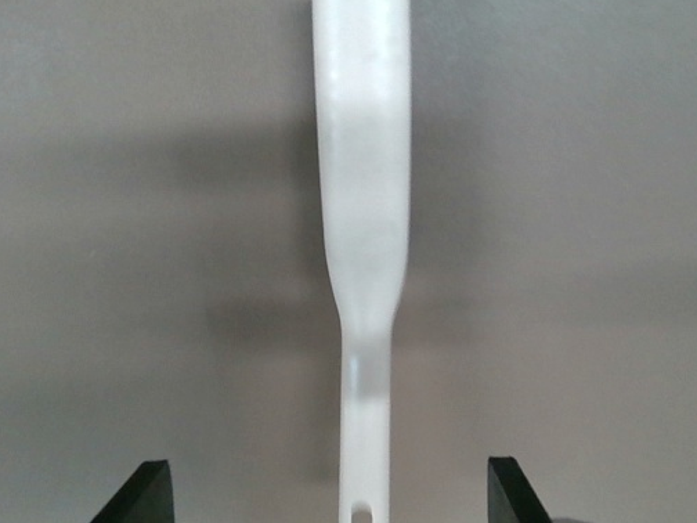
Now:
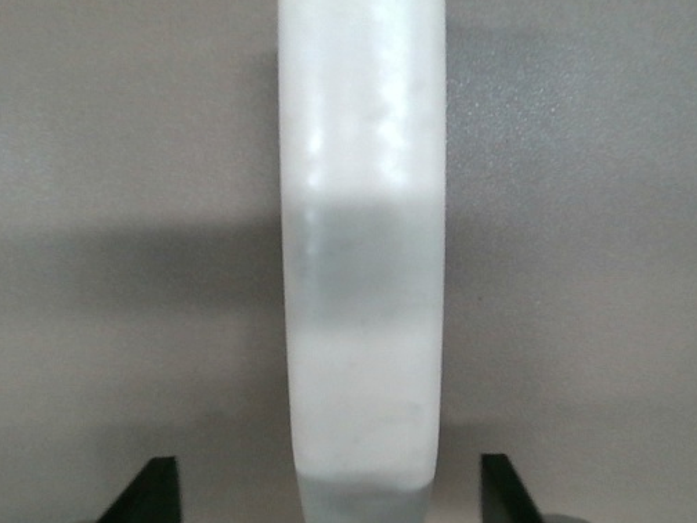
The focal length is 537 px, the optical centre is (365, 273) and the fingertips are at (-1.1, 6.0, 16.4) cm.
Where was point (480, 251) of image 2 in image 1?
[443, 137]
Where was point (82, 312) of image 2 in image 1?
[165, 193]
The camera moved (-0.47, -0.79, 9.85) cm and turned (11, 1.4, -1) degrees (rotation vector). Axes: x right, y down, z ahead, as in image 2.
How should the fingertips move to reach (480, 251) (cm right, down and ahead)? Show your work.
In image 1: (443, 137)
Lens distortion: small
With the camera's turn undone = (443, 137) rotated by (-11, -1.4, 1) degrees = (429, 244)
Shift in x = 429 - 480 = -51 px
Pixels from centre = 429 - 365 = 64 px
Depth = (focal length * move right - pixels from centre * move ahead) / shift = (537 * (-0.47) - 64 * 9.85) / (-51) = (-252.39 - 630.4) / (-51) = -882.79 / (-51) = 17.3 cm
Right of the camera = (x - centre x) * depth / focal length = (480 - 365) * 17.3 / 537 = 3.7 cm
Down from the camera = (y - centre y) * depth / focal length = (251 - 273) * 17.3 / 537 = -0.7 cm
Offset = (right, down, depth) - fingertips = (3.7, -0.7, 17.3) - (-1.1, 6.0, 16.4) = (4.8, -6.7, 0.9) cm
Between the fingers? no
